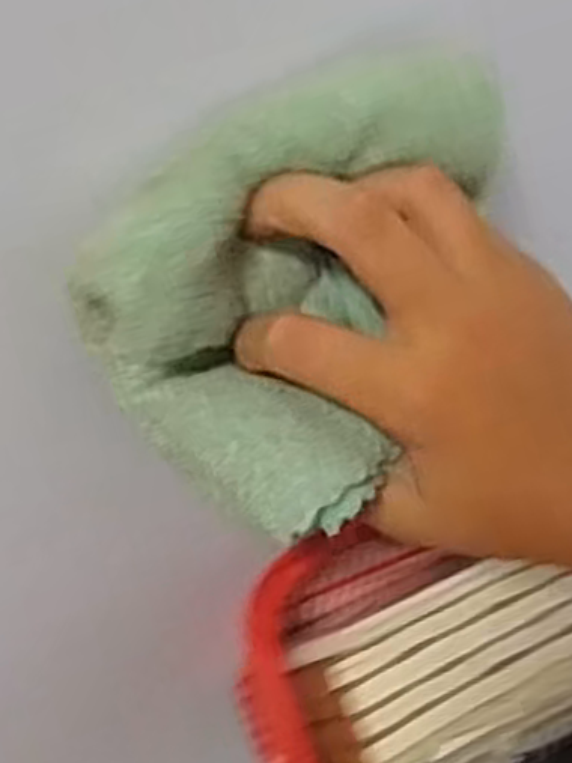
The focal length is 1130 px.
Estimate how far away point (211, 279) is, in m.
0.273
